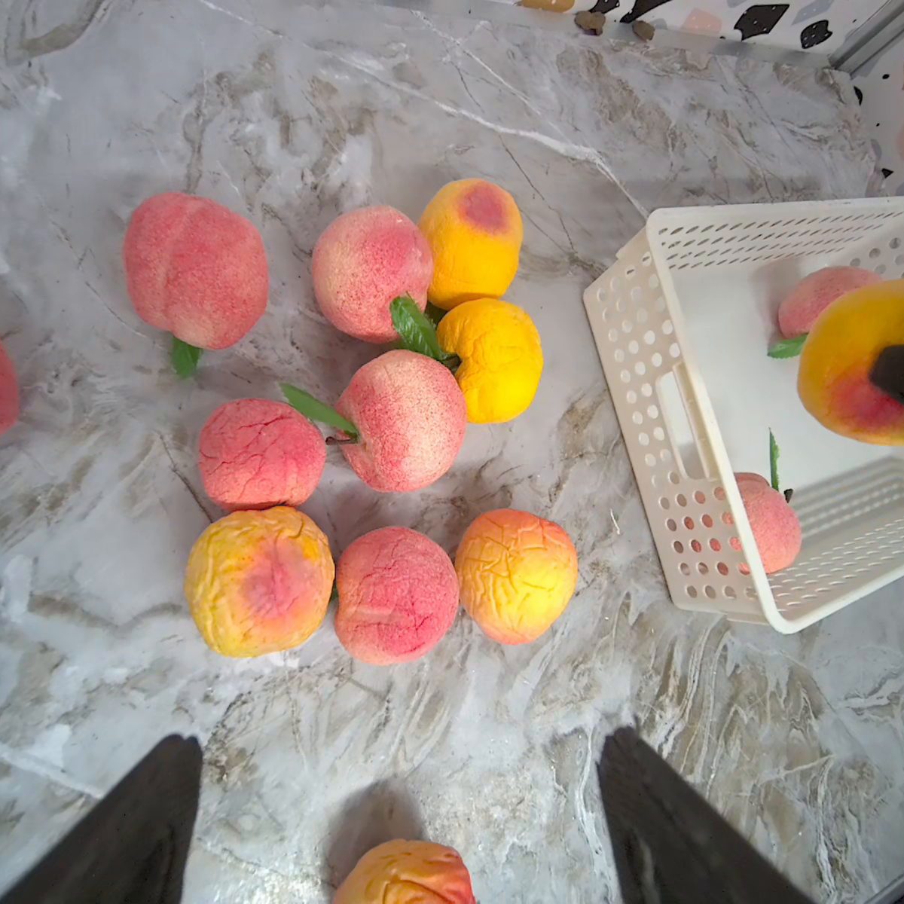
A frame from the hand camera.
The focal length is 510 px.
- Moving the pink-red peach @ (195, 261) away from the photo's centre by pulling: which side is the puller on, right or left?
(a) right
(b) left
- b
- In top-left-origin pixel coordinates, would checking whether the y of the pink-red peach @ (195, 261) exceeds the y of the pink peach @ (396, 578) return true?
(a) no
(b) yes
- a
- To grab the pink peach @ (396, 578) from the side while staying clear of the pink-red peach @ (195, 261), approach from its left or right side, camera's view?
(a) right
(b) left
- a
